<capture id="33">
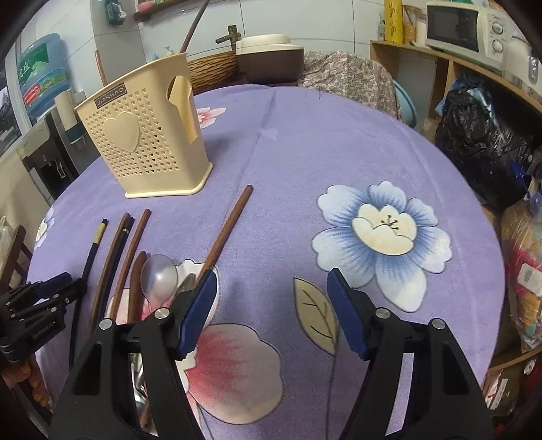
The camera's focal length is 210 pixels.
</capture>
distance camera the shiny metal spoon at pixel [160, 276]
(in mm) 159mm.
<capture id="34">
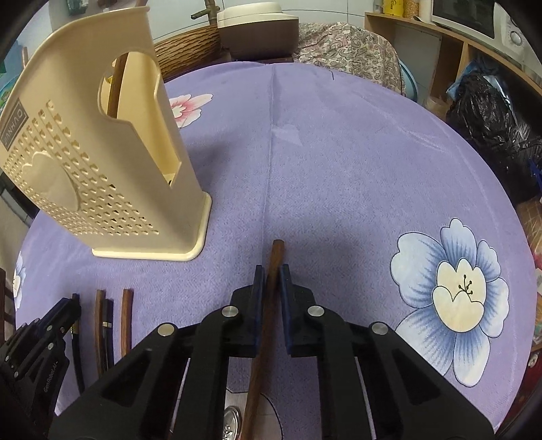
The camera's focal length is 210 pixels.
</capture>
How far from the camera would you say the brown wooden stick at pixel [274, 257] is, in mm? 133mm.
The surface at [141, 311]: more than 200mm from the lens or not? No.
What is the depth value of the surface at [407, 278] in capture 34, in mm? 115mm.
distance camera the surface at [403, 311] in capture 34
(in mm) 104mm.
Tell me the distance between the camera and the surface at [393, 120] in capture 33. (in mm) 321mm.
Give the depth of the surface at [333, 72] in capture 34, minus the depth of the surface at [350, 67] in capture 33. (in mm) -226mm.
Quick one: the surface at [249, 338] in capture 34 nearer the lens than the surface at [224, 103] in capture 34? Yes.
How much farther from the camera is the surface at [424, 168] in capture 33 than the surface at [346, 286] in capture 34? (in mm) 99mm.
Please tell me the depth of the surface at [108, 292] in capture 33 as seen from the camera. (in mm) 149mm.
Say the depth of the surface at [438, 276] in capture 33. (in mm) 128mm.
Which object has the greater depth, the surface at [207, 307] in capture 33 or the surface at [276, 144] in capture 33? The surface at [276, 144] in capture 33.
